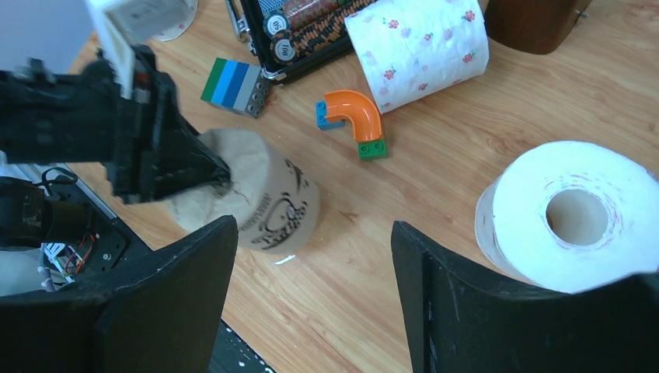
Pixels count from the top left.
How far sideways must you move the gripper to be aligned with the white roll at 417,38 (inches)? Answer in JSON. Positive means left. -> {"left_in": -3.5}
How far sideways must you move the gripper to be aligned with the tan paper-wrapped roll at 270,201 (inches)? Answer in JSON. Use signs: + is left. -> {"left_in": 1.7}
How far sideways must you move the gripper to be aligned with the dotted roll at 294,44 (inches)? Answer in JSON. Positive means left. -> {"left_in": 1.4}
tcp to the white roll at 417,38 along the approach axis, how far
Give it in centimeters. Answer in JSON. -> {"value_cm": 22.0}
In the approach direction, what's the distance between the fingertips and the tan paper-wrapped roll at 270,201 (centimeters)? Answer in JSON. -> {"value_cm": 9.3}
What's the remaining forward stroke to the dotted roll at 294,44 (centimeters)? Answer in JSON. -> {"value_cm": 32.4}
